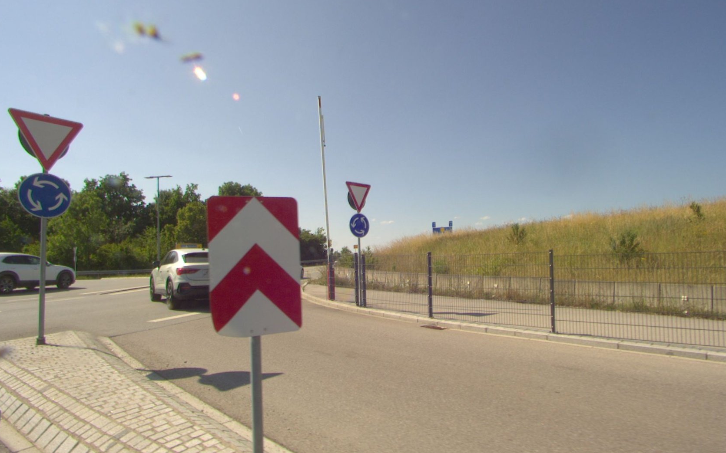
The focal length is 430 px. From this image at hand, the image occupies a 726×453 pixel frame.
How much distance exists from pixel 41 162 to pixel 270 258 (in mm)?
5590

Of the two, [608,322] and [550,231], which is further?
[550,231]

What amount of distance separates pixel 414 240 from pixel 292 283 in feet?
81.6

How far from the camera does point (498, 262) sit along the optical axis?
50.9 feet

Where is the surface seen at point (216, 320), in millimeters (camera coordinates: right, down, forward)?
(-3080, 1918, 9034)

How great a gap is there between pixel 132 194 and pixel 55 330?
2504 inches

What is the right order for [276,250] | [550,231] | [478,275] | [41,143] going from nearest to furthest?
1. [276,250]
2. [41,143]
3. [478,275]
4. [550,231]

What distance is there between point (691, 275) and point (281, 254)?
14.8 metres

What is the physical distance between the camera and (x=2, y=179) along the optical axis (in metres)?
62.9

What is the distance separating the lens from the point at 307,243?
8.43 ft

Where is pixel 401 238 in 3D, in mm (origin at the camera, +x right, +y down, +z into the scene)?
(2464, 764, 27120)

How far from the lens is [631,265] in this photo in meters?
14.3

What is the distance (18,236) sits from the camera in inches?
1916

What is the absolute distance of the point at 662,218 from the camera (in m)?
18.7

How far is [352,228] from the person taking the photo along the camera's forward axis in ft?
34.8

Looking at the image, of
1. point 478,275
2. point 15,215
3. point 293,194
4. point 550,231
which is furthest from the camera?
point 15,215

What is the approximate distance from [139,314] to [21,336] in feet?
8.97

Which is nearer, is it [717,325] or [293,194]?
[293,194]

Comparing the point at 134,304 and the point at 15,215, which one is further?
the point at 15,215

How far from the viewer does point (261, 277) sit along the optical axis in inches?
89.5

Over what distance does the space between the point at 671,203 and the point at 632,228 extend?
284 inches

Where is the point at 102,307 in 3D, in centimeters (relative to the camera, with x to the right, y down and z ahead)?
(-688, 208, 1145)

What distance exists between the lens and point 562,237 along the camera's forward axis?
57.9 feet
